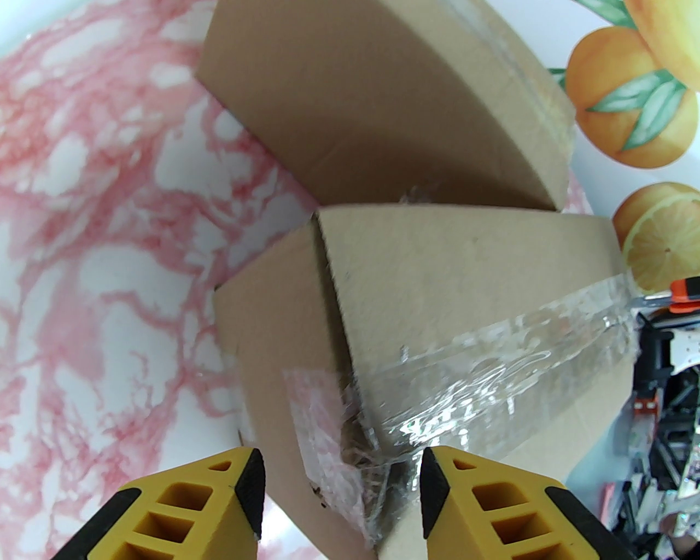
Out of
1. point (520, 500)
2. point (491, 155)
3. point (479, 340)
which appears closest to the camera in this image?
point (520, 500)

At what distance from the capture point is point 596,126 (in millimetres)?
486

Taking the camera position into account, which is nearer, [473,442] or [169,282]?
[473,442]

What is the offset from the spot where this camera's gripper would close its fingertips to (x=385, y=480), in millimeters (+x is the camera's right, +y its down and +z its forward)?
(17, 9, -2)

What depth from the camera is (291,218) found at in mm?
272

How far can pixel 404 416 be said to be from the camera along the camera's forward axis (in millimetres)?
95

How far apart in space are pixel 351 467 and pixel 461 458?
31 mm

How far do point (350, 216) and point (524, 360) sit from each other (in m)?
0.084

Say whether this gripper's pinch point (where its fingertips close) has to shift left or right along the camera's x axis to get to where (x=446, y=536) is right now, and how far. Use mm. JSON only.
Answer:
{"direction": "right", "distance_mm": 29}

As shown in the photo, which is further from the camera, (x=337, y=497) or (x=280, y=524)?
(x=280, y=524)

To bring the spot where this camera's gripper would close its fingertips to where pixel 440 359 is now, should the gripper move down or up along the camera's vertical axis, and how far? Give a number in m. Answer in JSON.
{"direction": "up", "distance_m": 0.023}

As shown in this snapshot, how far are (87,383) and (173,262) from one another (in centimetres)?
10.1

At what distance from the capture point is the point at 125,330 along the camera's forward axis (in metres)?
0.203

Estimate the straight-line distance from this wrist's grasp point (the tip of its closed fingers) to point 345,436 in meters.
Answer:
0.008

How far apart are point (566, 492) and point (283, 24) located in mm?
231

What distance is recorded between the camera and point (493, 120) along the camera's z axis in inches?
5.82

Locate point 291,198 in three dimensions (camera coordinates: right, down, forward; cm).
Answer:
(-3.8, -6.3, 27.4)

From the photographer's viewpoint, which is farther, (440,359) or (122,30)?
(122,30)

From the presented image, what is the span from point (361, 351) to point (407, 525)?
0.190 ft

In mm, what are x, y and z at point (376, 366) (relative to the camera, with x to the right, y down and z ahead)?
(9, 22, 94)

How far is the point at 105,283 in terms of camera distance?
201 mm

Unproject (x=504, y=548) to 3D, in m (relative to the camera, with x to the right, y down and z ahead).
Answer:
(0.028, 0.046, 0.046)

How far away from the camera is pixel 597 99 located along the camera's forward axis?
0.451 m

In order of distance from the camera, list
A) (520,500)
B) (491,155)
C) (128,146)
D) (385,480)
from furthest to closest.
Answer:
(128,146)
(491,155)
(385,480)
(520,500)

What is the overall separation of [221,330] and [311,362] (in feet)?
0.429

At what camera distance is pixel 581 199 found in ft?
1.799

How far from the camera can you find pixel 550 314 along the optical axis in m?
0.138
